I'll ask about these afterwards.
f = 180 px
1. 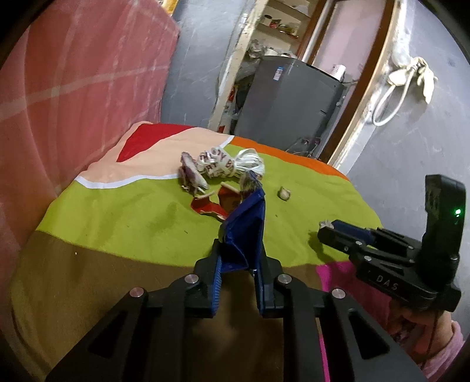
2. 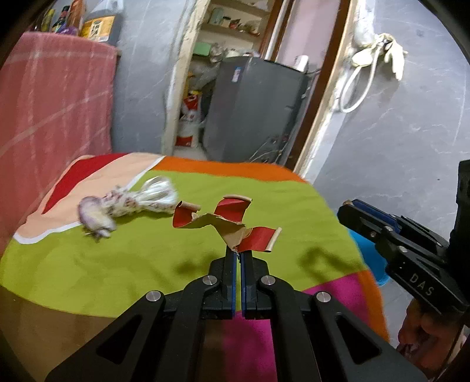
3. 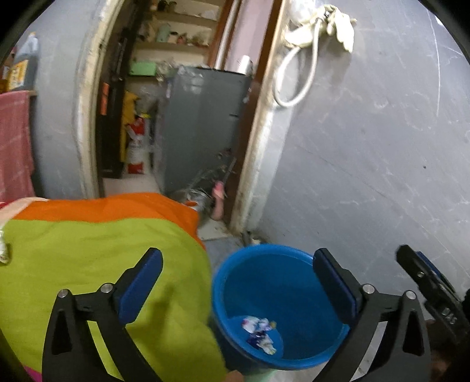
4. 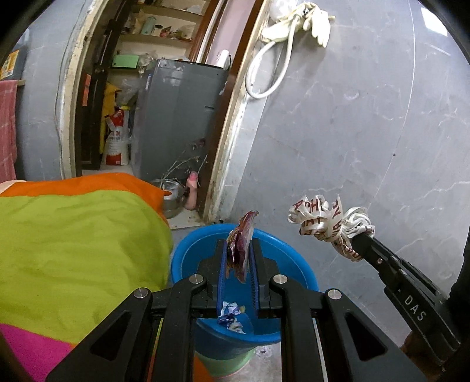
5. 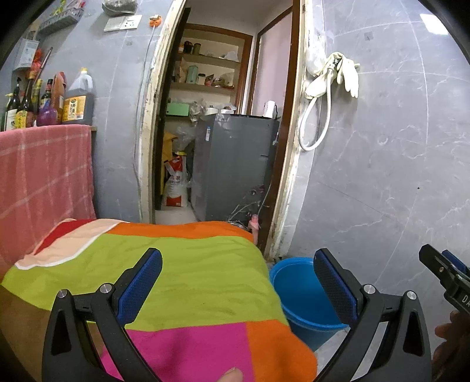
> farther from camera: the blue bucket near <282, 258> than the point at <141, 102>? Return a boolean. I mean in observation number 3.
False
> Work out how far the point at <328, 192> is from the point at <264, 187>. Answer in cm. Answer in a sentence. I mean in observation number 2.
It comes to 77.8 centimetres.
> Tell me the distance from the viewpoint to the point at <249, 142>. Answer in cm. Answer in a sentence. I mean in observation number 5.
The depth is 117.5 centimetres.
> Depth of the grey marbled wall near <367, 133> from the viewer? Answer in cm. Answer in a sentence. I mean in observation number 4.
The depth is 40.6 centimetres.
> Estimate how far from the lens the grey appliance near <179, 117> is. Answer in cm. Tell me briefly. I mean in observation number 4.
95.1 centimetres or so.
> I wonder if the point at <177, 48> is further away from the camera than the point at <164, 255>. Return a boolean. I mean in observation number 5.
True
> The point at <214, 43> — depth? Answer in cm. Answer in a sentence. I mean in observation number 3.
The depth is 132.8 centimetres.
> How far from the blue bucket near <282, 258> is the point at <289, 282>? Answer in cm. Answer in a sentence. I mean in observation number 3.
That's roughly 7.3 centimetres.
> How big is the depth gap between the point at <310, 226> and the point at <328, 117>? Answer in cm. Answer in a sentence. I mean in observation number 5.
The point at <310, 226> is farther by 20.6 centimetres.
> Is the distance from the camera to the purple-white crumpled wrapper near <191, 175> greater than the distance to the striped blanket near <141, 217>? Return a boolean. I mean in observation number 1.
True
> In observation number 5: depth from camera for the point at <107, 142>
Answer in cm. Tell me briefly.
Roughly 56.6 centimetres from the viewpoint.
